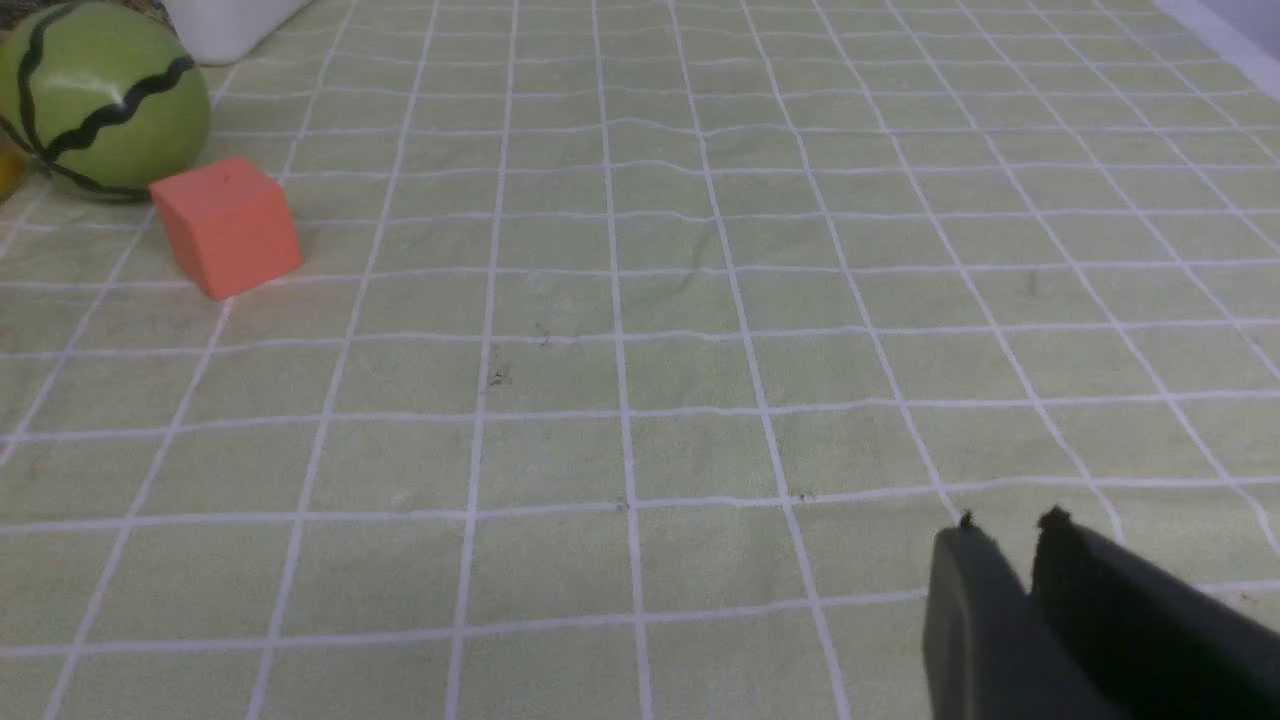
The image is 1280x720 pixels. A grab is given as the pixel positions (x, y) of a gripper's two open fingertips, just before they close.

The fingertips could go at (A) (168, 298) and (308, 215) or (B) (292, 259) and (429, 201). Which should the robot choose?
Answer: A

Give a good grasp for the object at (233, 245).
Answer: [[160, 277], [304, 222]]

